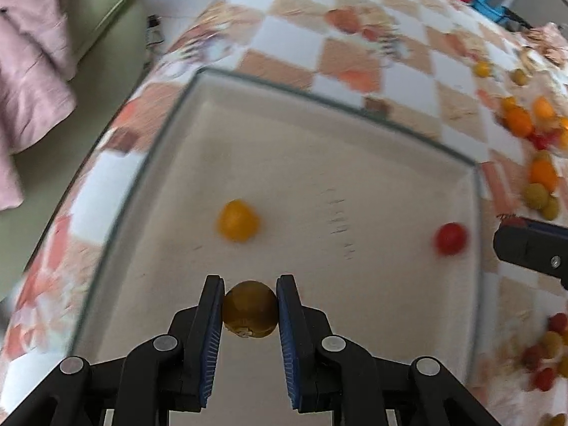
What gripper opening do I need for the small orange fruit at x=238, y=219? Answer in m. In reality, the small orange fruit at x=238, y=219 is 0.023 metres wide.
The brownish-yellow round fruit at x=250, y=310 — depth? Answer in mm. The camera is separated from the brownish-yellow round fruit at x=250, y=310 by 110 millimetres.
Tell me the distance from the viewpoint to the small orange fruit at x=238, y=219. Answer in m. The small orange fruit at x=238, y=219 sits 0.166 metres from the camera.
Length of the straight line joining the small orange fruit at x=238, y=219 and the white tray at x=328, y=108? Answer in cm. The small orange fruit at x=238, y=219 and the white tray at x=328, y=108 are 9.4 centimetres apart.
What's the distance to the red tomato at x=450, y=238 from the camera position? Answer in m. From the viewpoint of this photo, the red tomato at x=450, y=238 is 0.172 metres away.
